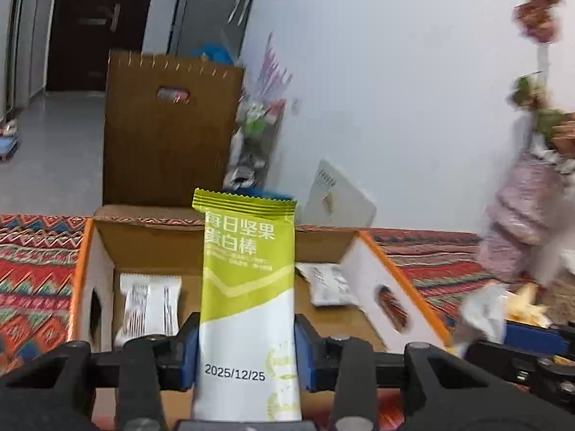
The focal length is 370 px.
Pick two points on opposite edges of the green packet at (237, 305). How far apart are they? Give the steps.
True size: about 3.7 cm
Endpoints: (201, 305), (294, 305)
Apparent size = 294 - 201 = 93 px
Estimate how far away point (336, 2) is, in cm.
133.0
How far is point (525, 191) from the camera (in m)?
0.49
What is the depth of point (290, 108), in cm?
174.6
